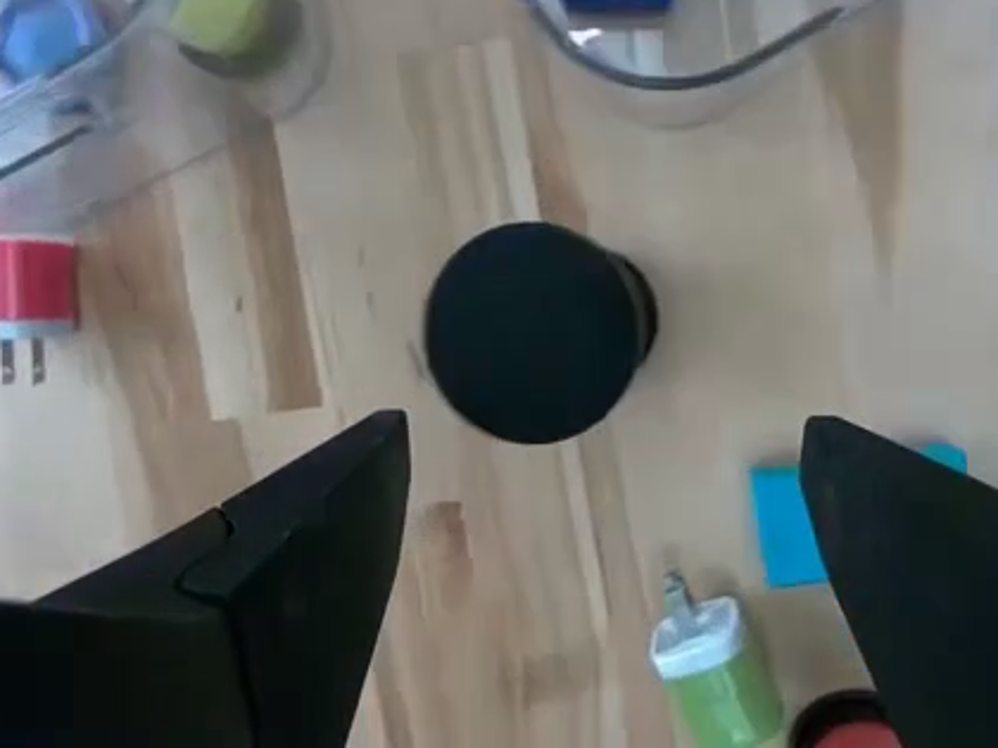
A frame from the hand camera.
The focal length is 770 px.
Relative to where the hand is now, is the black cylinder left or right?
(1) right
(2) left
(2)
how far forward must the claw go to be level with the black cylinder
(1) 32 millimeters
(2) 51 millimeters
(2)
